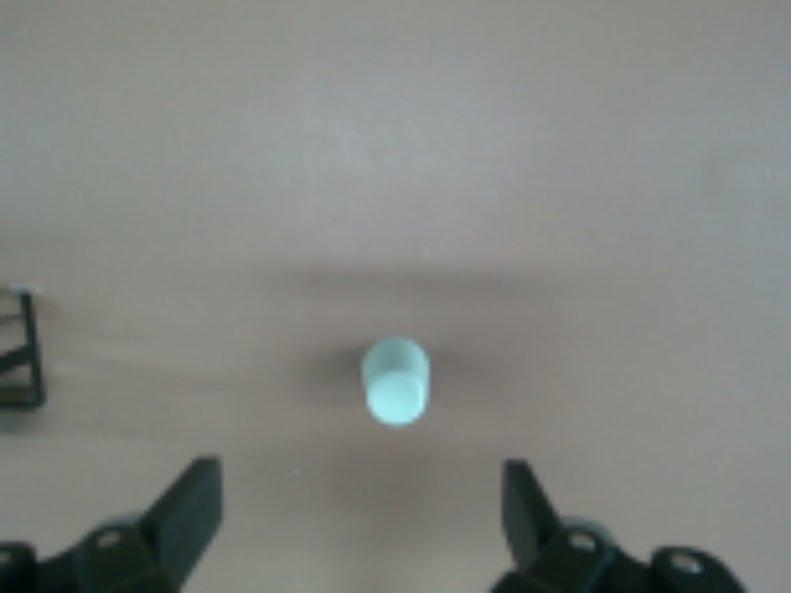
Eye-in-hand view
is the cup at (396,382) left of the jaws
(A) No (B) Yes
A
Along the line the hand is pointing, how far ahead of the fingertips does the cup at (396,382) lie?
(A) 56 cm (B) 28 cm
B
